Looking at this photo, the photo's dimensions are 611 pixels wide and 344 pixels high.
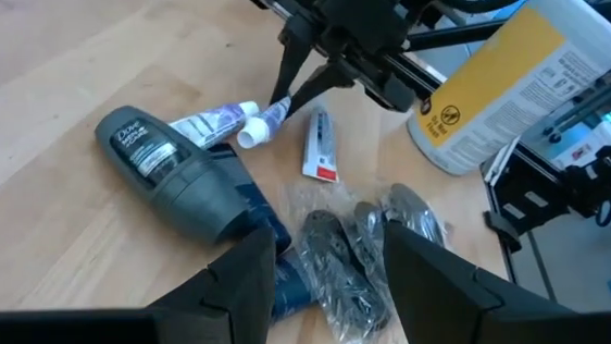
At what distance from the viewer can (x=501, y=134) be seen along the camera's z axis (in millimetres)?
410

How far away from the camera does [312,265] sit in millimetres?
234

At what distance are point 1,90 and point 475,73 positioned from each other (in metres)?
0.432

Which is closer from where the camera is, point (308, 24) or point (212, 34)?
point (308, 24)

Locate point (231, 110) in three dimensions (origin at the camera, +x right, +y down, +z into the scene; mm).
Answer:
(-59, -48, 275)

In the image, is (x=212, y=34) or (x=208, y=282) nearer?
(x=208, y=282)

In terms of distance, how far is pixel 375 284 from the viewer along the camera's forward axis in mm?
250

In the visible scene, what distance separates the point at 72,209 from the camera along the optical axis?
0.190 m

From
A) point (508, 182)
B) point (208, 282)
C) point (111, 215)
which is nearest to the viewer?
point (208, 282)

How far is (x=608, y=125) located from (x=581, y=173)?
347.5cm

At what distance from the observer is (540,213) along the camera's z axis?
647 millimetres

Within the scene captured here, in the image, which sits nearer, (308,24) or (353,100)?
(308,24)

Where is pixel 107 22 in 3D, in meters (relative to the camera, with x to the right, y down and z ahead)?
(-0.169, -0.127, 0.292)

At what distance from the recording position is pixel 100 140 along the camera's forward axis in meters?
0.211

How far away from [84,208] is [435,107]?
39.2cm

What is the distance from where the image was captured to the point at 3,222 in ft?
0.553

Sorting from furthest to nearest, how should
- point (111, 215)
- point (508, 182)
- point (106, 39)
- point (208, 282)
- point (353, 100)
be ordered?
point (508, 182) > point (353, 100) > point (106, 39) > point (111, 215) > point (208, 282)

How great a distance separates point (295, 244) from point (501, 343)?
19.4 centimetres

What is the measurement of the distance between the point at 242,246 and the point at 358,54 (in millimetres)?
246

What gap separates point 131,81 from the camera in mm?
268

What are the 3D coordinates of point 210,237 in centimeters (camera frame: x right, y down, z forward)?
(-5.3, 3.7, 19.5)

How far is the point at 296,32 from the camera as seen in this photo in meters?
0.284

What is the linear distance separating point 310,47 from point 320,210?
0.135 meters
